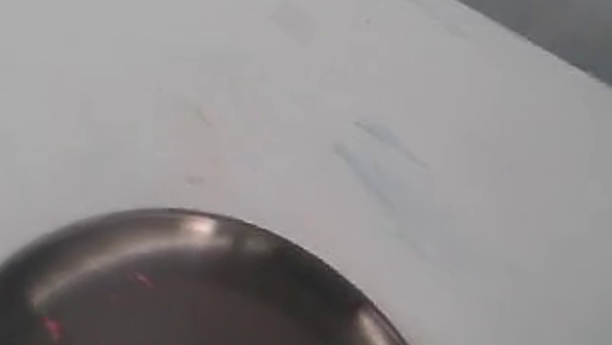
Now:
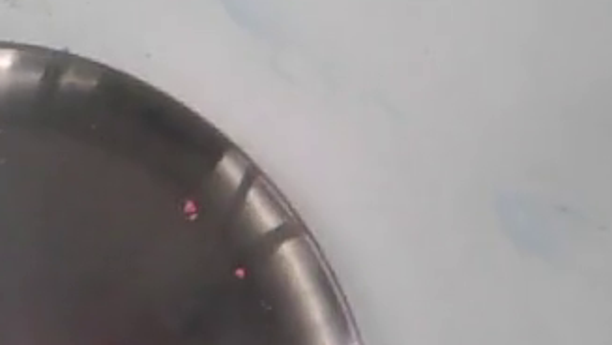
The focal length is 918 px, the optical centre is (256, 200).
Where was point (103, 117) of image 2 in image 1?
[260, 275]
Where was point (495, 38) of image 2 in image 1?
[608, 222]
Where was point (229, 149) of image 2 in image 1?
[364, 305]
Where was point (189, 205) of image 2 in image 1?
out of view
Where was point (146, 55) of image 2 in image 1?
[296, 225]
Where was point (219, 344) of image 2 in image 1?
out of view
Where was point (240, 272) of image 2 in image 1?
out of view
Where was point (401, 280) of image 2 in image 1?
out of view
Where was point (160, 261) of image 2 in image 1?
out of view
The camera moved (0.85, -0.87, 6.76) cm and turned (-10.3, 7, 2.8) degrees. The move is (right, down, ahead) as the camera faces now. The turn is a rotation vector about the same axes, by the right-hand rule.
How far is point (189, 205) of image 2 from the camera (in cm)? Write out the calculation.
Match in image 1: out of view, so can't triangulate
Depth by eye: about 37.6 cm
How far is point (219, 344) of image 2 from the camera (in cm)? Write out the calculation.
Match in image 1: out of view, so can't triangulate
Depth by eye: about 35.9 cm
